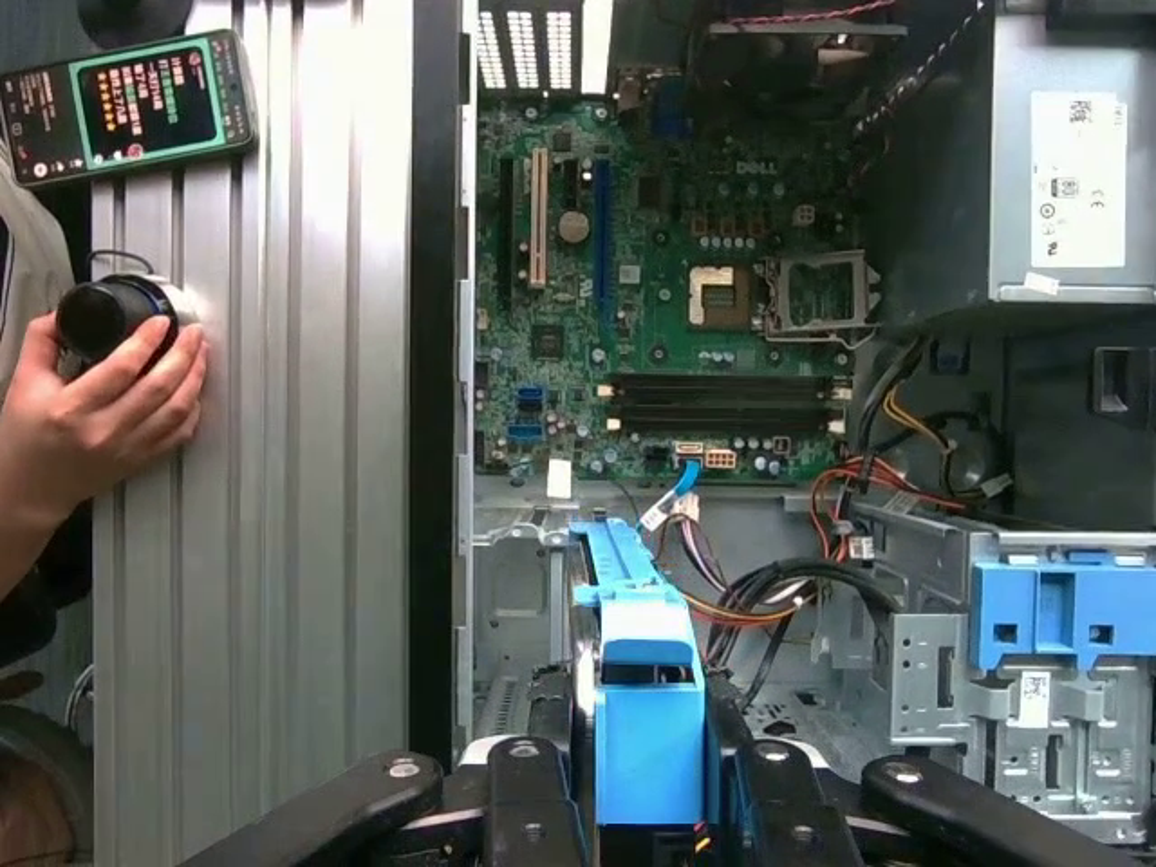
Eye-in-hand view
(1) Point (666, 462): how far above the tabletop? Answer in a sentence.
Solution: Its height is 1.5 cm.
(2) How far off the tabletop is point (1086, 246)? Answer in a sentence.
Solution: It's 15.2 cm up.
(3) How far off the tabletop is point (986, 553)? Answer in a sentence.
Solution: It's 15.5 cm up.
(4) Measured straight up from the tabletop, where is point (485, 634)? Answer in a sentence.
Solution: Its height is 0.0 cm.
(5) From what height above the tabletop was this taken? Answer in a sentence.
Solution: The camera is at 47.6 cm.
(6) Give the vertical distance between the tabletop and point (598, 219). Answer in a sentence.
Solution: It's 1.7 cm up.
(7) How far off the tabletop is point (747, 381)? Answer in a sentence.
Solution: Its height is 1.7 cm.
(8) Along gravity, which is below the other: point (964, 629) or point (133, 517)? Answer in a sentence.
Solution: It's point (133, 517).
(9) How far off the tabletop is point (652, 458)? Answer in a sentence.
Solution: It's 2.4 cm up.
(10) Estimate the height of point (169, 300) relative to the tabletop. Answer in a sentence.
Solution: It's 1.7 cm up.
